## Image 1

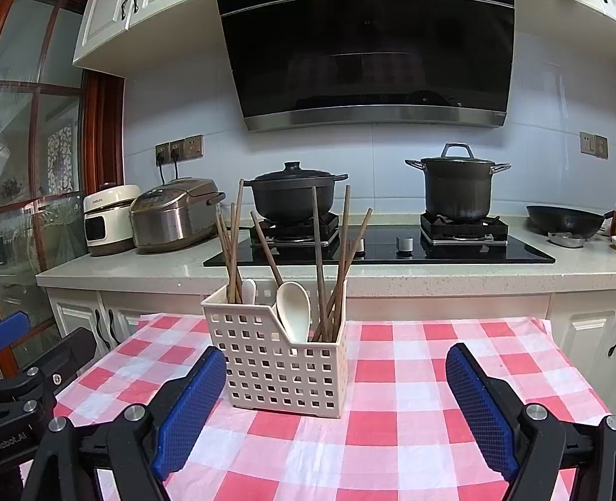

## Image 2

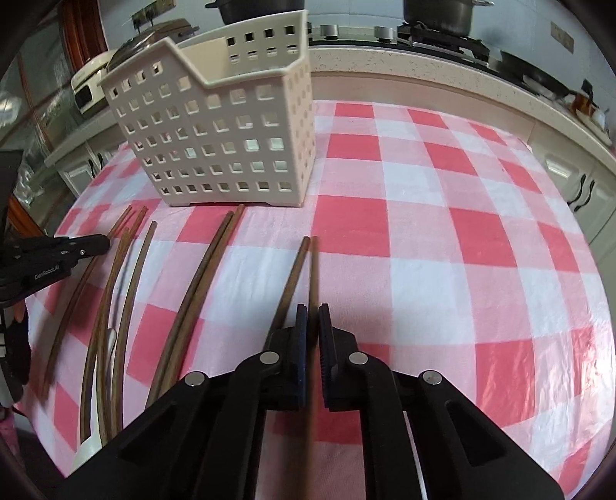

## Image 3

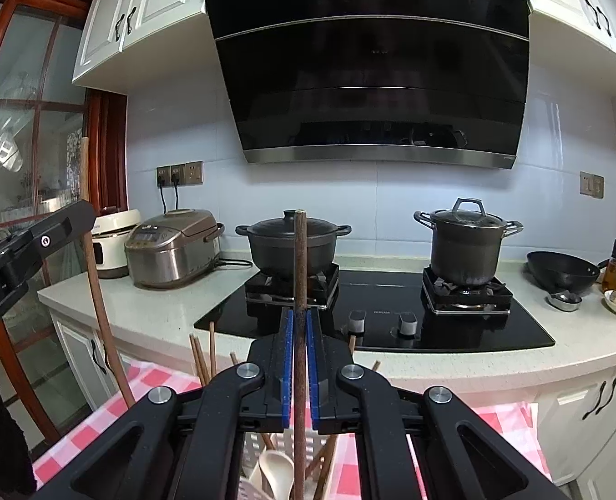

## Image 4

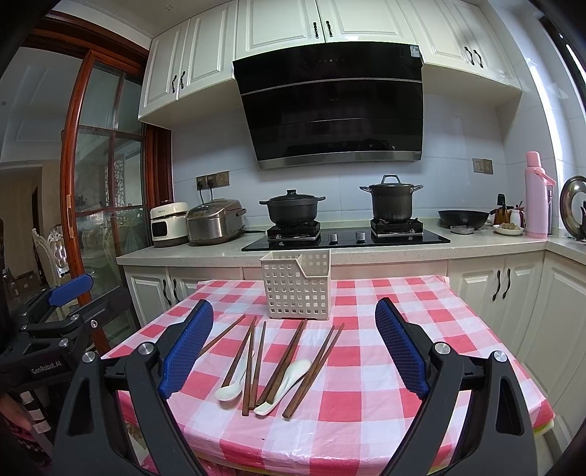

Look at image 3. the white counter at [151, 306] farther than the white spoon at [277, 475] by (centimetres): 45
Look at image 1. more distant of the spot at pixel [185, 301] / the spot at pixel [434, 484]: spot at pixel [185, 301]
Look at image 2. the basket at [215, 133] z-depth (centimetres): 13
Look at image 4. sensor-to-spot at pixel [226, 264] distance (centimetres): 81
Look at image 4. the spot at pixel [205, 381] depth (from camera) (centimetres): 30
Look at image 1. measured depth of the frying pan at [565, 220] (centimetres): 71
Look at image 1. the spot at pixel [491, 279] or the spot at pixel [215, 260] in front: spot at pixel [491, 279]
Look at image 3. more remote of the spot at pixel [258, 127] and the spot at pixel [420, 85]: spot at pixel [258, 127]
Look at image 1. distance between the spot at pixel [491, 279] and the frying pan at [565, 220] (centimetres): 55
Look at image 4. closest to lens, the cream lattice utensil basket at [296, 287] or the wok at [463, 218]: cream lattice utensil basket
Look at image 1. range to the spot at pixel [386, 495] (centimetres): 20
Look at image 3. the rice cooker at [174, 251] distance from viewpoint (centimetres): 77
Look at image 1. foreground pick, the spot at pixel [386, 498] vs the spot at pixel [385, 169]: spot at pixel [386, 498]
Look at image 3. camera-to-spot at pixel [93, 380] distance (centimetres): 73
